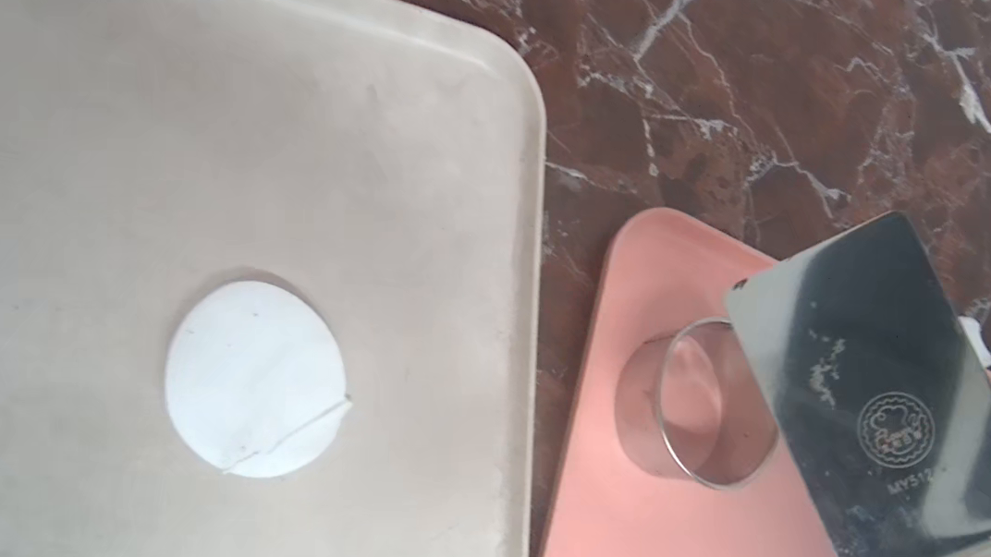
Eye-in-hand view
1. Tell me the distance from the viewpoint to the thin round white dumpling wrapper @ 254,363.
22.8 cm
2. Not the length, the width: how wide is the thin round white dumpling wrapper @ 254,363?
6.7 cm
